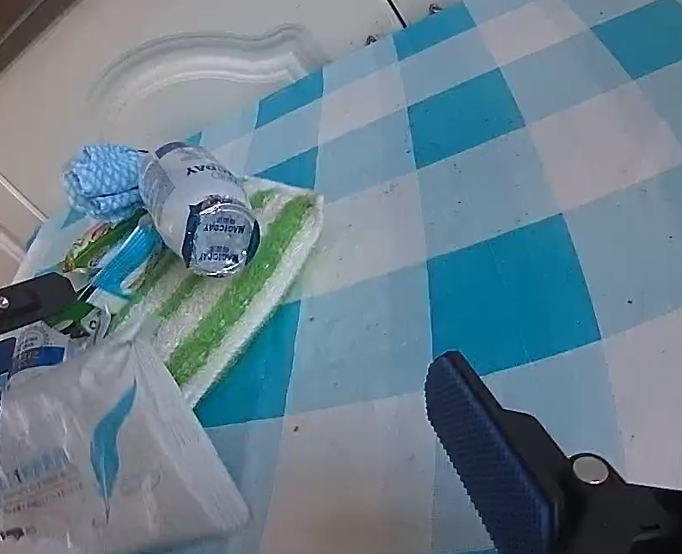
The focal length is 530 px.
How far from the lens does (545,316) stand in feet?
0.542

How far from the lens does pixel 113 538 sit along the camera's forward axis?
0.172 m

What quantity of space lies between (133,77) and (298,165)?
0.189 m

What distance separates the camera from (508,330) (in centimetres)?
17.0

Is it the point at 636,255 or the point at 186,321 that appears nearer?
the point at 636,255

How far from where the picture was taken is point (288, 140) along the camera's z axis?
324mm

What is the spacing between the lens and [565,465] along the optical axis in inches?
3.16

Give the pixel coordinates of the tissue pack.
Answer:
[128,461]

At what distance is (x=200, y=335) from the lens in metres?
0.218

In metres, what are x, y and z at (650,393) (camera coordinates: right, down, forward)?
(0.091, 0.035, 0.131)

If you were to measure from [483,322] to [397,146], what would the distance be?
119 mm

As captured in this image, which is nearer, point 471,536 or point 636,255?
point 471,536

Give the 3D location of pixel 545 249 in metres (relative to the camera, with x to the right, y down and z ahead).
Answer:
(0.075, -0.008, 0.181)

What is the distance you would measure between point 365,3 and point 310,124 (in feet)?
0.345

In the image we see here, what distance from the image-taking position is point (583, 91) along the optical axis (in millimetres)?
215

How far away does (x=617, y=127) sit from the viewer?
19.3 cm

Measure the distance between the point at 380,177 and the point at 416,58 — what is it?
0.105 m

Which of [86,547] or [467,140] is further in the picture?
[467,140]
